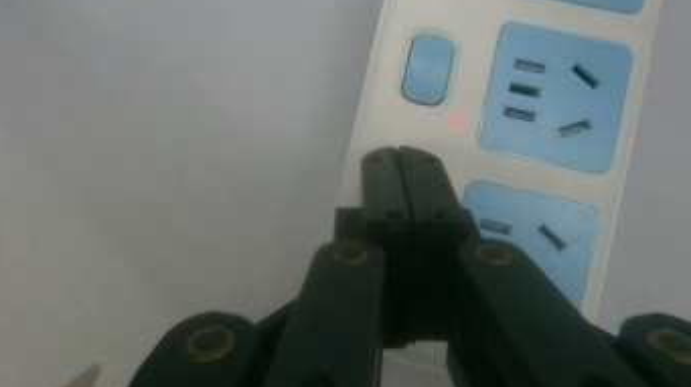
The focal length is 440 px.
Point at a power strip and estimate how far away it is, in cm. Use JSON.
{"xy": [509, 65], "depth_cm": 11.6}
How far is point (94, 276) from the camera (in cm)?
14.7
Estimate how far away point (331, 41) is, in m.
0.15
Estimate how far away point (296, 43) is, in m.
0.15
